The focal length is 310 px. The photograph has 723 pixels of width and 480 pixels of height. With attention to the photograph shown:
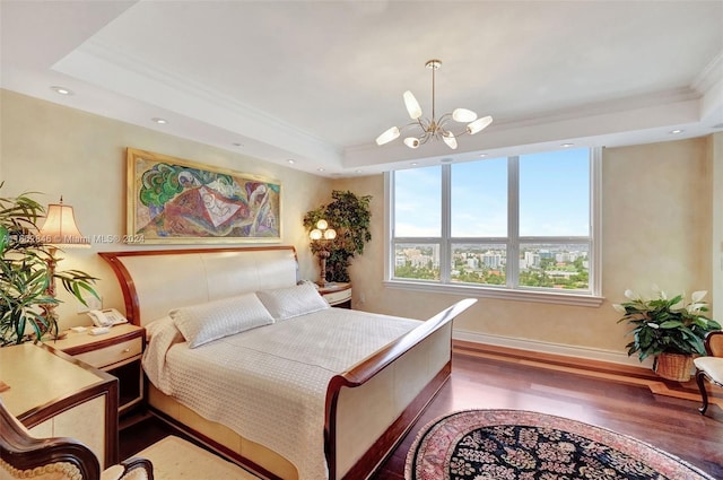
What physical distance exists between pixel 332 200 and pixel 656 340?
14.2ft

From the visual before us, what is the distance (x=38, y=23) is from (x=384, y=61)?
1.94 m

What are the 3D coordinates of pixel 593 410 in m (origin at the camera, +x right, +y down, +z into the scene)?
(1.95, 1.43, 2.63)

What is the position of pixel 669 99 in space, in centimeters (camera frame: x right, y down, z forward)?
(275, -125, 281)

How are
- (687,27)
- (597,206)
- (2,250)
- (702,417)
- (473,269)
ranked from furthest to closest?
(473,269) > (597,206) > (702,417) > (687,27) > (2,250)

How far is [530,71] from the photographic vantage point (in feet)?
8.01

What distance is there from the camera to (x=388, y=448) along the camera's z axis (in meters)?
2.07

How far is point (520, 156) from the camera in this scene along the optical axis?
13.4ft

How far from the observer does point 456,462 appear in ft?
6.60

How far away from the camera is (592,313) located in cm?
368

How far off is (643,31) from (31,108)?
165 inches

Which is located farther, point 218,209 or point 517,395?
point 218,209

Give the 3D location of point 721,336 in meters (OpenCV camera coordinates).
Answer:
(2.93, 0.78, 2.56)

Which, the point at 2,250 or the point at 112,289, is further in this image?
the point at 112,289

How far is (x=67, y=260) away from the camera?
96.0 inches

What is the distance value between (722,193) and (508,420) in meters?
2.95

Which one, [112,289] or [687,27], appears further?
[112,289]

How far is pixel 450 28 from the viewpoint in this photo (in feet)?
6.40

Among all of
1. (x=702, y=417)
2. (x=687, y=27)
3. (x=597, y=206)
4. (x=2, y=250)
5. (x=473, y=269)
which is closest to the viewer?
(x=2, y=250)

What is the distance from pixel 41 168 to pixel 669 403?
213 inches

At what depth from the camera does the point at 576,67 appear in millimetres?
2383

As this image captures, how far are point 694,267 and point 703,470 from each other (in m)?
2.15

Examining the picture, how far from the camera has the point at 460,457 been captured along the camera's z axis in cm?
205
